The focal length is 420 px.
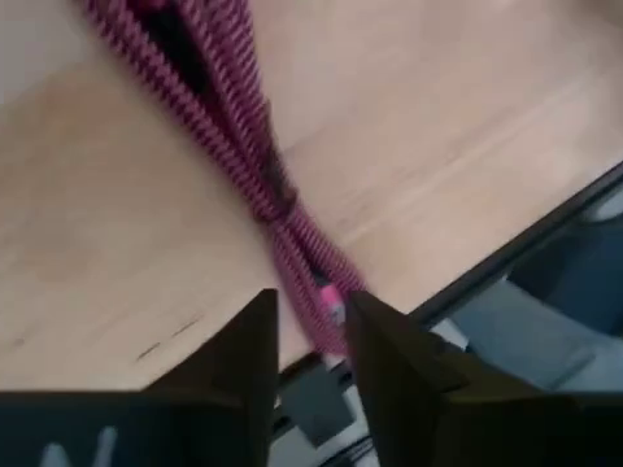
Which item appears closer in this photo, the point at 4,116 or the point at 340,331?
the point at 4,116

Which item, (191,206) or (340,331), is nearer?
(191,206)

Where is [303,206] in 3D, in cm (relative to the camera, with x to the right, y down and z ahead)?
(-0.3, -0.8, 13.5)

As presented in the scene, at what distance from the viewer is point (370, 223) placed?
161 mm

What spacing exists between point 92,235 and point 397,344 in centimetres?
8.5

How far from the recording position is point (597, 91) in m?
0.19

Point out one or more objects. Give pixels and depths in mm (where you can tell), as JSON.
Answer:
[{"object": "pink plug", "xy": [329, 305], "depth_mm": 154}, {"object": "maroon braided USB cable", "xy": [229, 109]}, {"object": "black frame rail", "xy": [567, 213]}]

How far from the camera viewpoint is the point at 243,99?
0.346 feet

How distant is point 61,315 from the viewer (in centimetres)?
11.8

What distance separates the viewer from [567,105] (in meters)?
0.18

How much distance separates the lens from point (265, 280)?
14.4 centimetres

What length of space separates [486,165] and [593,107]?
6.0 centimetres

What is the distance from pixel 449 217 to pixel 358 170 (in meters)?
0.06

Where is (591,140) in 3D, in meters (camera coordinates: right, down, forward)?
(0.128, -0.043, 0.204)

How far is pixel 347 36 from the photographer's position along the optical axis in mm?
120

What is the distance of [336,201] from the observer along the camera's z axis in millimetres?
147
